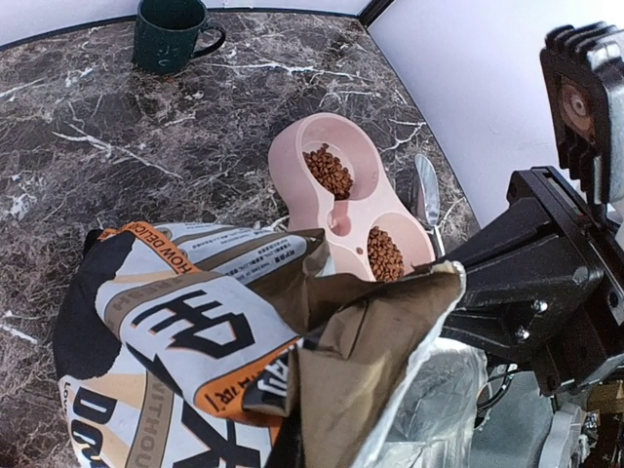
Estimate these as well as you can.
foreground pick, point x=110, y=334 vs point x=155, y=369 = point x=155, y=369
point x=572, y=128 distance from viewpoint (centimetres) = 8
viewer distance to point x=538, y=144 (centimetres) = 54
